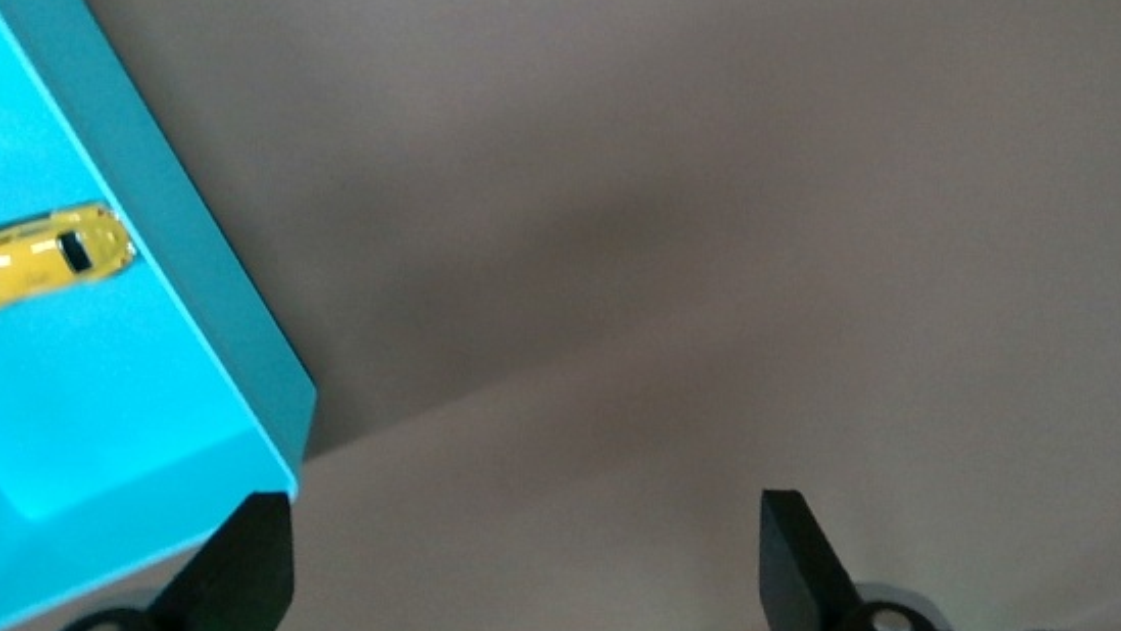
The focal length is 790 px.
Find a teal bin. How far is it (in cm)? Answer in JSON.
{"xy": [107, 415], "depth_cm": 52.4}
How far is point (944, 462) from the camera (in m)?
0.601
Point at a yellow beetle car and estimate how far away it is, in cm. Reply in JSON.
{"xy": [11, 262], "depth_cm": 45.3}
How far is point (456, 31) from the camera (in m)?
0.472
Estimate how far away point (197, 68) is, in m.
0.464
